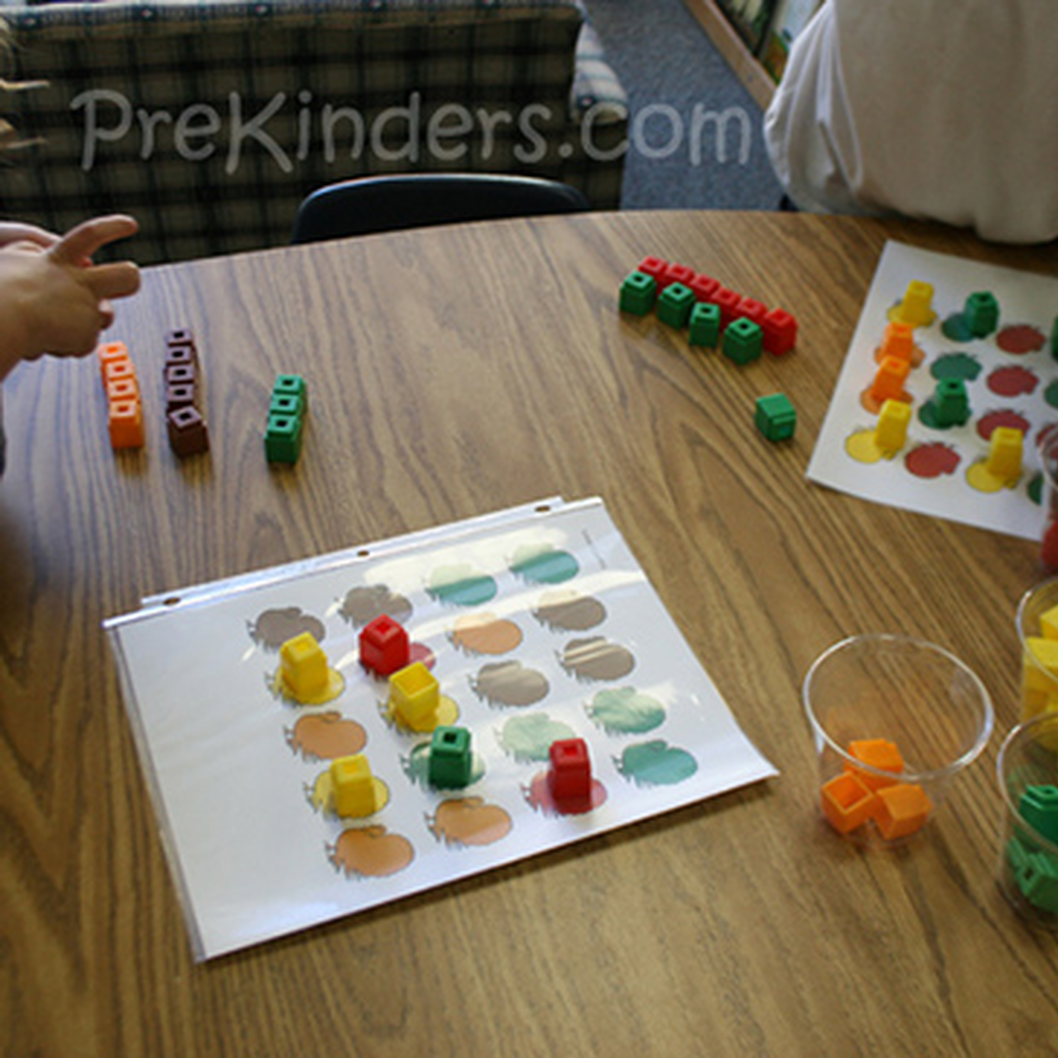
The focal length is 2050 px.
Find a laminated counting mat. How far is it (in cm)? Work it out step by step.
Pixel: (376, 762)
Opposite edges: (149, 774), (690, 658)
Span in the image = sqrt((690 - 149)**2 + (774 - 658)**2) = 553 px
Actual span ~ 26.1 cm
Depth = focal length * actual span / span in the image = 2050 * 26.1 / 553 = 96.8 cm
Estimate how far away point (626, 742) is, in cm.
97.0
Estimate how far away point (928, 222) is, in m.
1.36
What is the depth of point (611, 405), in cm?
116.1
